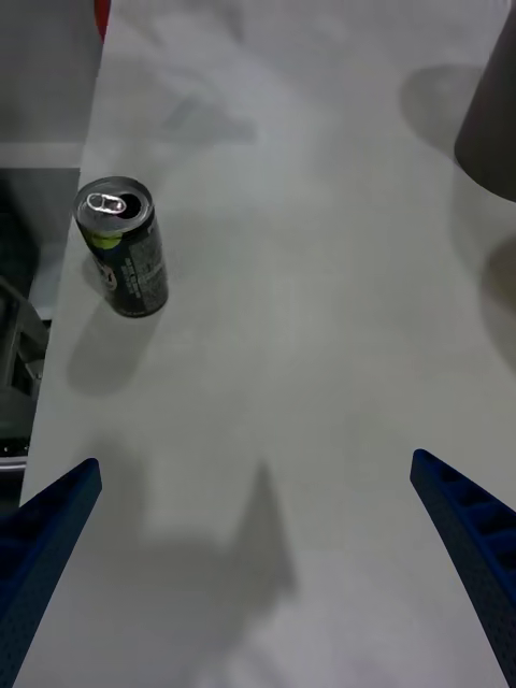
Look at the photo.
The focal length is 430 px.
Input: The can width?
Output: 48 mm.
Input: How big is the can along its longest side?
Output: 108 mm.
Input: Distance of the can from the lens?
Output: 268 mm.
